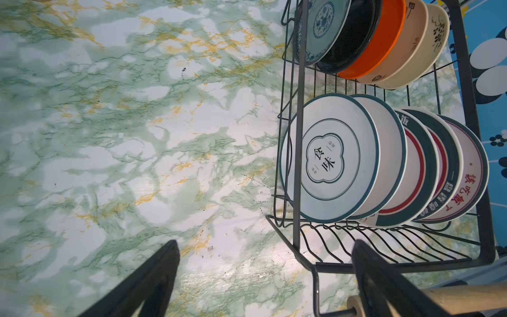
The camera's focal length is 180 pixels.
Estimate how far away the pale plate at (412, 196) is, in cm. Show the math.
True size ≈ 13.7 cm
Edge pixels: (390, 226), (422, 124)
Size in pixels = sqrt((422 - 390)^2 + (226 - 124)^2) = 107 px
Depth = focal length * true size / size in pixels = 180 * 13.7 / 107 = 23.0 cm
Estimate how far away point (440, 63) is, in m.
0.545
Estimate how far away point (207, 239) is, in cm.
29.1
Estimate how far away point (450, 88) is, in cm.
54.0
